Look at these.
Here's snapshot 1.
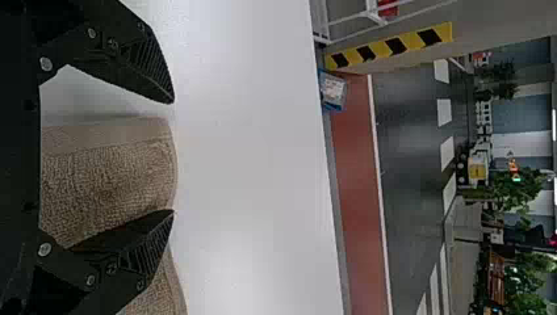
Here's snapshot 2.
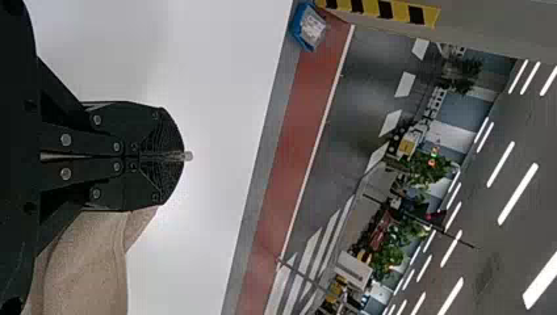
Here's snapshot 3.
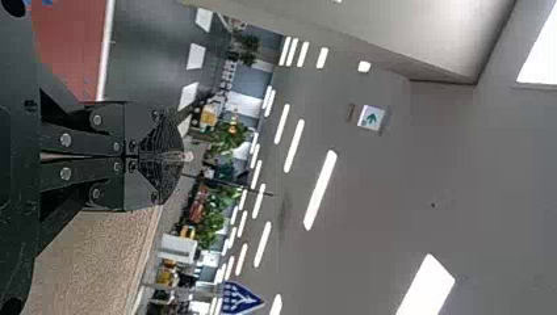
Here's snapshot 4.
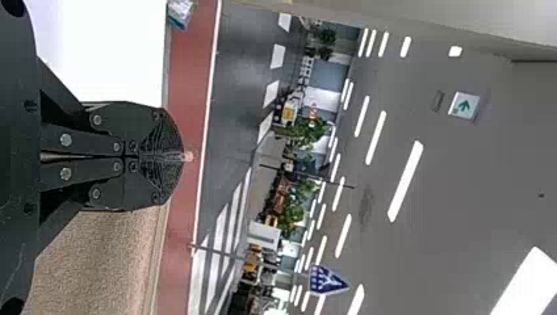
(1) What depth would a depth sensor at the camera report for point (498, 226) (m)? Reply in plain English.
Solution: Depth: 2.20 meters.
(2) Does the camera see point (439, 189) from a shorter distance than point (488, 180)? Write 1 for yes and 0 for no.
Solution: 0
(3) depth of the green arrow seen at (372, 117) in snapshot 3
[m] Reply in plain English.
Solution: I'd estimate 2.88 meters.
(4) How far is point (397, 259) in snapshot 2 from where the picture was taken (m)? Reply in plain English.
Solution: 10.52 meters or so.
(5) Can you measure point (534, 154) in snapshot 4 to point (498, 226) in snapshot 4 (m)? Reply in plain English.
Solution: The distance is about 0.60 meters.
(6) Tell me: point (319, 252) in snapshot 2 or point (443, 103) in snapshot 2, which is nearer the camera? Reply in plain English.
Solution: The nearer one is point (319, 252) in snapshot 2.
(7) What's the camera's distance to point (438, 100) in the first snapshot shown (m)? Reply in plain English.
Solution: About 5.95 meters from the camera.
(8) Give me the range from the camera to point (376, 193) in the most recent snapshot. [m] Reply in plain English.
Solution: Estimated at 5.51 meters.
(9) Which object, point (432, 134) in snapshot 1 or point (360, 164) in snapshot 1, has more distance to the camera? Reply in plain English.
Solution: Looks like point (432, 134) in snapshot 1.
